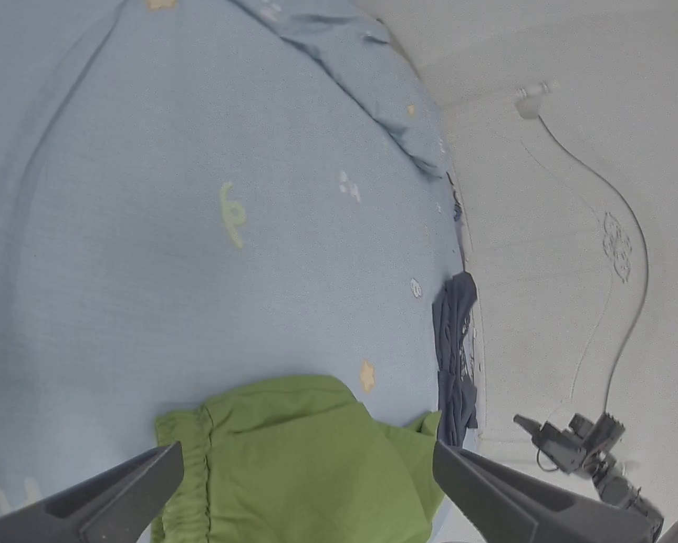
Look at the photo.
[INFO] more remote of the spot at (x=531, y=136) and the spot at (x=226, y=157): The spot at (x=531, y=136).
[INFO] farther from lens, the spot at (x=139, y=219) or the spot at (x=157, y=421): The spot at (x=139, y=219).
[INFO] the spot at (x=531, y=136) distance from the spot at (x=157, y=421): 1.318 metres.
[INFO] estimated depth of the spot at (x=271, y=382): 0.179 metres.
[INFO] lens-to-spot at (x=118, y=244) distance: 0.126 metres.
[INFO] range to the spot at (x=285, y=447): 0.158 metres.
